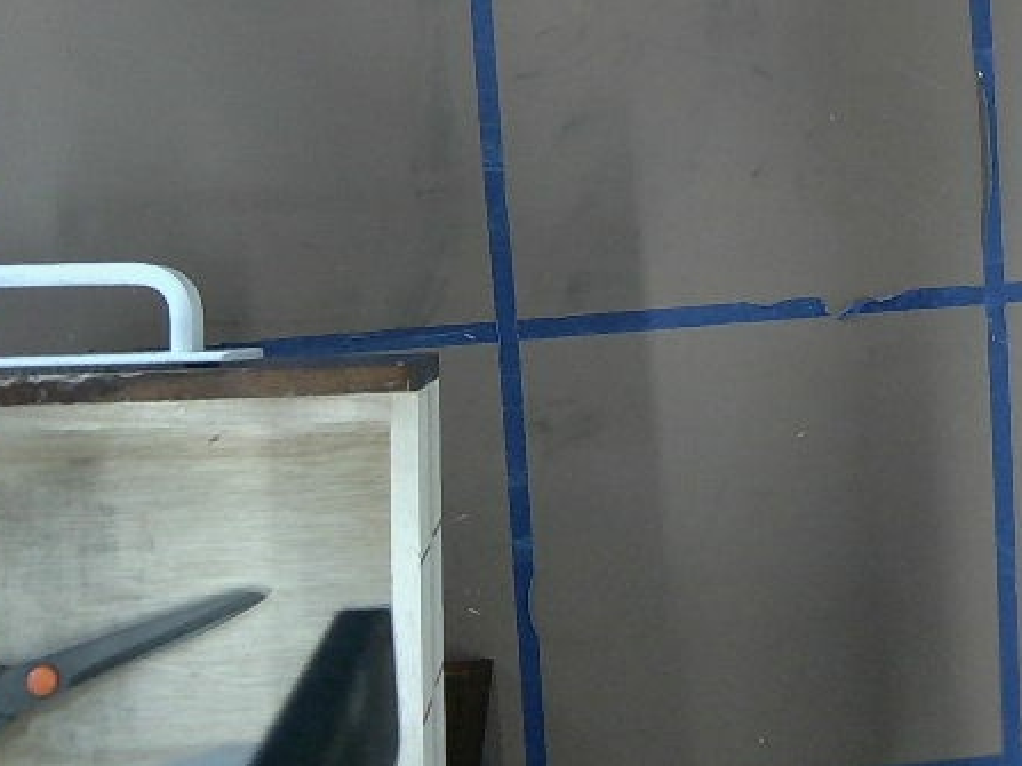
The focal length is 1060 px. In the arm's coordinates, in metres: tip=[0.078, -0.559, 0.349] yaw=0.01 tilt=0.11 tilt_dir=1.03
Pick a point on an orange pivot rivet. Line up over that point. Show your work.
Orange pivot rivet: at (44, 680)
Spot straight below the gripper: (619, 353)
Error right in the image: about -0.210 m
Error up in the image: about -0.095 m
Image right, in the arm's axes = (cos(yaw), sin(yaw)) = (cos(0.01), sin(0.01)) = (1.000, 0.010)
Image up, in the arm's axes = (-sin(yaw), cos(yaw)) = (-0.010, 1.000)
Move = error right * image right + error up * image up = -0.210 * (1.000, 0.010) + (-0.095) * (-0.010, 1.000) = (-0.209, -0.097) m
New position = tip + move = (0.078, -0.559) + (-0.209, -0.097) = (-0.131, -0.656) m
Distance to move = sqrt((-0.209)^2 + (-0.097)^2) = 0.230 m
Already lined up (within 0.02 m)? 0.230 >= 0.02, so no
